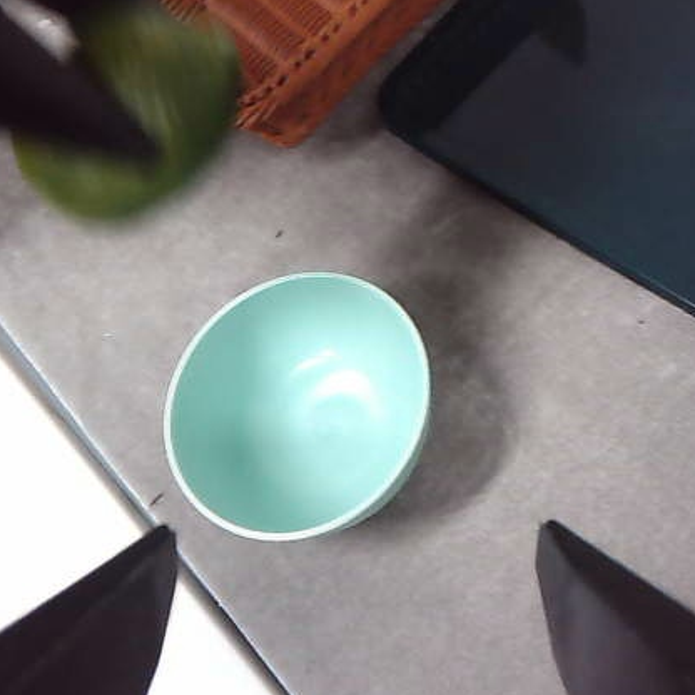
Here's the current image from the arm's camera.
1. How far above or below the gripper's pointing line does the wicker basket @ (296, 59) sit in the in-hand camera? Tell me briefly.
Nudge it 7.9 centimetres up.
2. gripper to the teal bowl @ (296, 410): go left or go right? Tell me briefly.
Left for the teal bowl.
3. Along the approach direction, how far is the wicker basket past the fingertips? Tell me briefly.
Approx. 30.1 centimetres.
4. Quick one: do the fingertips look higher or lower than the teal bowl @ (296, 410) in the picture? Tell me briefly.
The fingertips are lower in the picture.
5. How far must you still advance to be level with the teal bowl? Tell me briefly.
Around 23.1 centimetres to go.
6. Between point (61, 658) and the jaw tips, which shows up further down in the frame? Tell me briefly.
In the frame, point (61, 658) appears further down.
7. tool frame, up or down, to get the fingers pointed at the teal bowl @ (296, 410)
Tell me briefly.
It's down in the gripper's frame.
